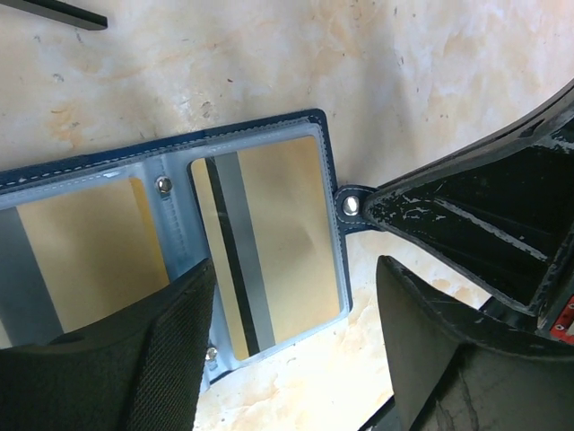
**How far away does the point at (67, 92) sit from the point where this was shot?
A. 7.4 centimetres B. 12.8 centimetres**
B

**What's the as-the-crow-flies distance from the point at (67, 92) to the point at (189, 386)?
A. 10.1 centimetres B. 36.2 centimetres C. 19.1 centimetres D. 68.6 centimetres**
A

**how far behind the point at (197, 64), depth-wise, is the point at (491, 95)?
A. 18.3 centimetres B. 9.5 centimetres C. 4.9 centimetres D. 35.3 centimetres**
B

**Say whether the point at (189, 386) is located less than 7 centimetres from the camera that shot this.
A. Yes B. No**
B

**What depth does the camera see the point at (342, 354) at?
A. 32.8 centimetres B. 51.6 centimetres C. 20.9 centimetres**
C

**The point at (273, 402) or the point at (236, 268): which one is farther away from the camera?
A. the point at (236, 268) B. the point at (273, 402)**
B

